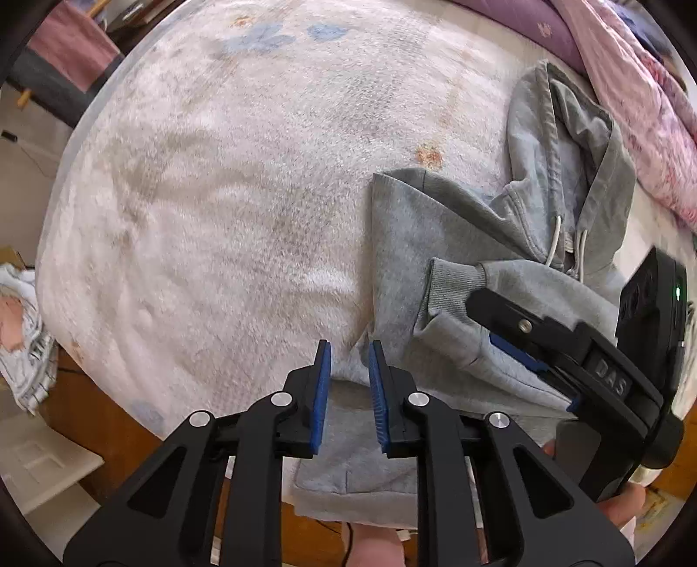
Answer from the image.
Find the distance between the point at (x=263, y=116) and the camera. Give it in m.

0.242 meters

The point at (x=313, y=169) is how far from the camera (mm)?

241 millimeters

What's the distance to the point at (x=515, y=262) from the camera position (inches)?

8.6 inches

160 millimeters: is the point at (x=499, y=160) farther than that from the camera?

yes

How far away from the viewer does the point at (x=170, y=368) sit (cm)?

22.9 centimeters

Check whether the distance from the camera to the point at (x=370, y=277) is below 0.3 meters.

yes

